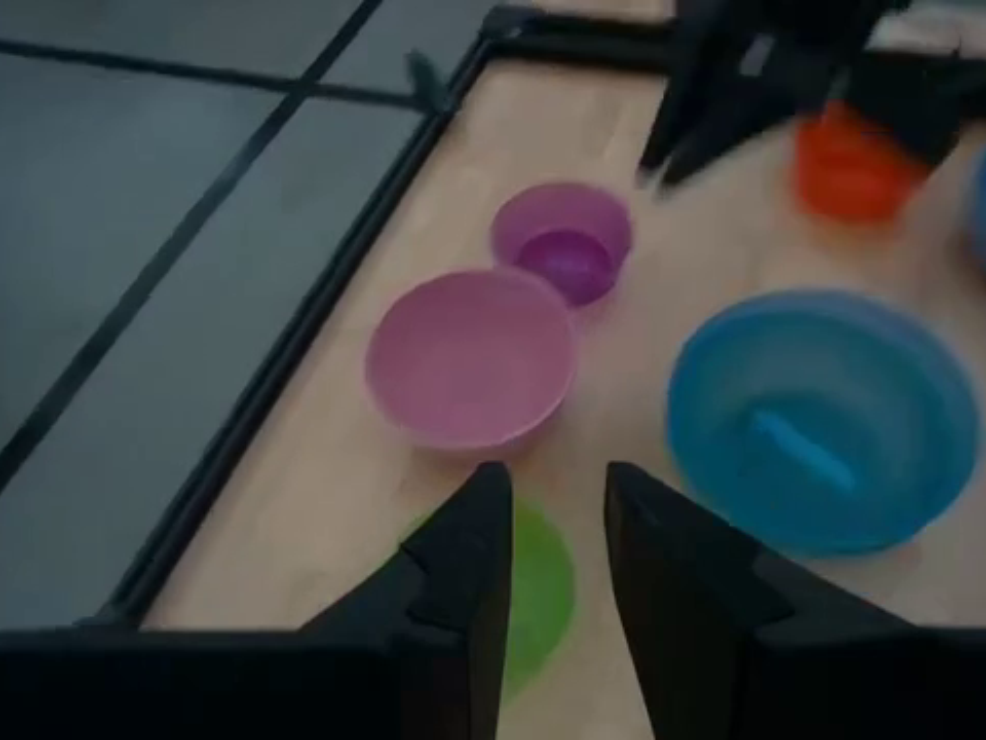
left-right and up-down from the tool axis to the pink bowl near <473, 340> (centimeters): 3.6 to the left and 9.5 down
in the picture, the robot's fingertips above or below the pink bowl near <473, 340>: below
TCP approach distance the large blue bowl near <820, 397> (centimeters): 32.4
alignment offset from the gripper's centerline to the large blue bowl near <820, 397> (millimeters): 204 to the right and 112 down
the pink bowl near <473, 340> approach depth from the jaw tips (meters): 0.402
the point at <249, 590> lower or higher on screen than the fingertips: lower
